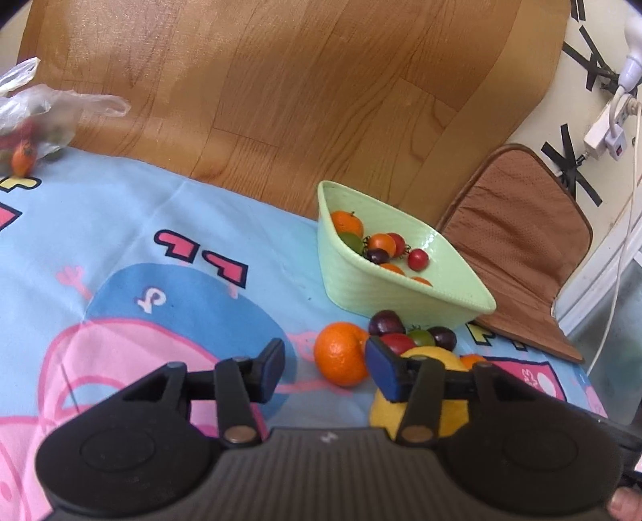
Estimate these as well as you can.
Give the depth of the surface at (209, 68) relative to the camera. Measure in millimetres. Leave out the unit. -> 257
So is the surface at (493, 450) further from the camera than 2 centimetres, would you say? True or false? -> true
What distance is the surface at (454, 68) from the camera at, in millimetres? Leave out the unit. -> 259
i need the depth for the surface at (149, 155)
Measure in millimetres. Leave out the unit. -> 282
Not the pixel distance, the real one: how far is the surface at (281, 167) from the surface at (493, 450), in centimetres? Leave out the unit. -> 35.6
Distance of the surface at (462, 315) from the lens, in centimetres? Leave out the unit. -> 23.3
